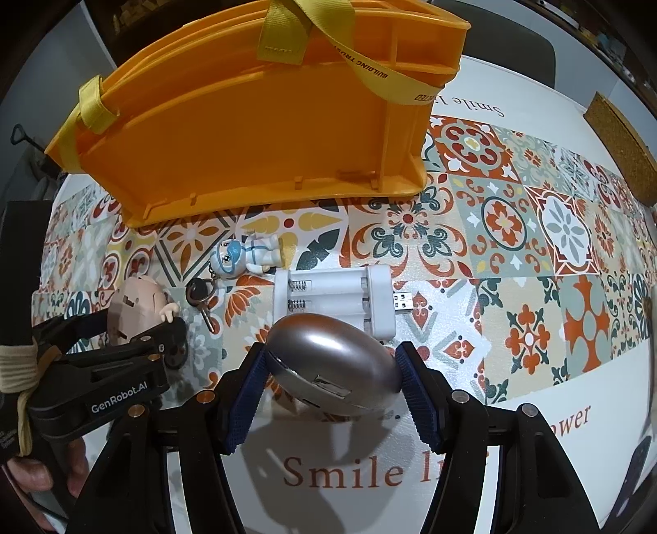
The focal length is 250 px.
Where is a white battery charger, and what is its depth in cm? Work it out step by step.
Pixel: (333, 296)
Endpoints: (272, 303), (393, 303)
Size in the image = 393 - 272 = 121 px
Physical size ≈ 7.5 cm
Depth = focal length · physical size / size in the image = 250 · 7.5 / 121 = 15.5 cm
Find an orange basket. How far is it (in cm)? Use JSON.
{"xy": [267, 136], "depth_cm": 13.5}
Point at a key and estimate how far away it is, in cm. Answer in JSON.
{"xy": [199, 294], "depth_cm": 17.3}
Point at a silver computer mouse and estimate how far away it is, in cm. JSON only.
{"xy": [333, 366], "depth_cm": 9.3}
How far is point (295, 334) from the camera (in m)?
0.096
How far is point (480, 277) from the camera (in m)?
0.167
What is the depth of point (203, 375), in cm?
15.9
